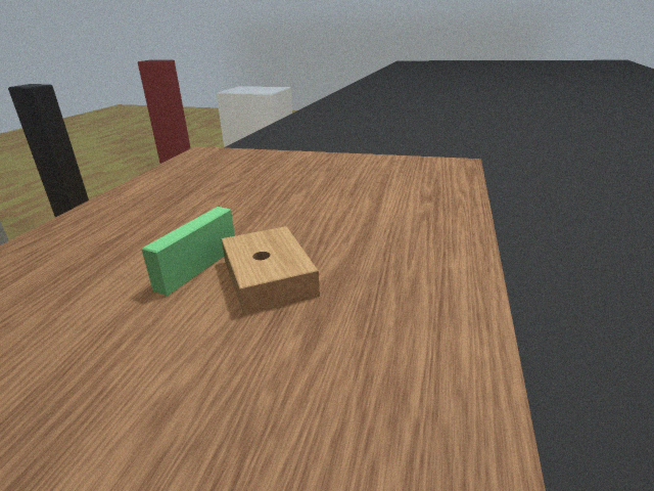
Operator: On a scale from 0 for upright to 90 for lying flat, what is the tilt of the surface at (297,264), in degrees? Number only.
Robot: 90
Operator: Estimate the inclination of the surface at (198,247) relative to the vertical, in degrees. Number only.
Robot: 0
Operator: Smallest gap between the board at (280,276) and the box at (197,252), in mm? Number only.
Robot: 5
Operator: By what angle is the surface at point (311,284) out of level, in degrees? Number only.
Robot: 90
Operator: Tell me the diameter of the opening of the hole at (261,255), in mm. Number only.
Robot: 10
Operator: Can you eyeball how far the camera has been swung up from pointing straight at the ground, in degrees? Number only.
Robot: 62
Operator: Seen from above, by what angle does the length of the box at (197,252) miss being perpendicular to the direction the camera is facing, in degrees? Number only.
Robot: 63
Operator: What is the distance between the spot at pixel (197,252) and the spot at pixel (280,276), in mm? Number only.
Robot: 65
